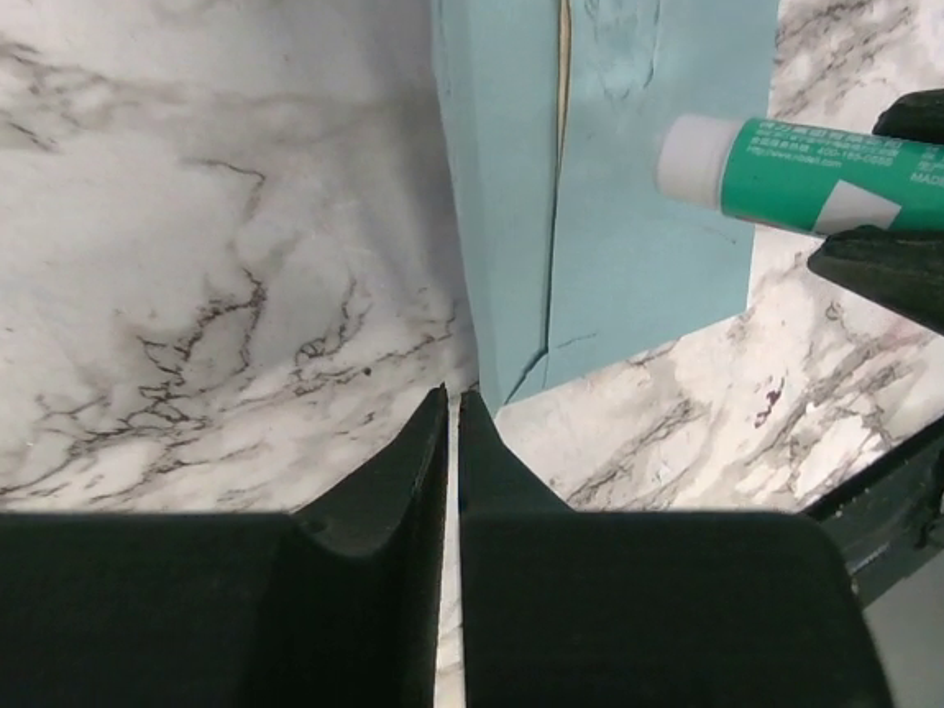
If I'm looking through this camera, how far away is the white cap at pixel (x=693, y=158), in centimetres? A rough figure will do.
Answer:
about 12 cm
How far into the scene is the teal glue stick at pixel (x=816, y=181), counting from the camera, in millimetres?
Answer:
about 110 mm
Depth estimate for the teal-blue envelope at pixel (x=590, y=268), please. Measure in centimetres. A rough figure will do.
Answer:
about 21 cm
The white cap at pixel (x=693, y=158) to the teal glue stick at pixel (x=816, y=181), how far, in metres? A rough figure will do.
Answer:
about 0.02 m
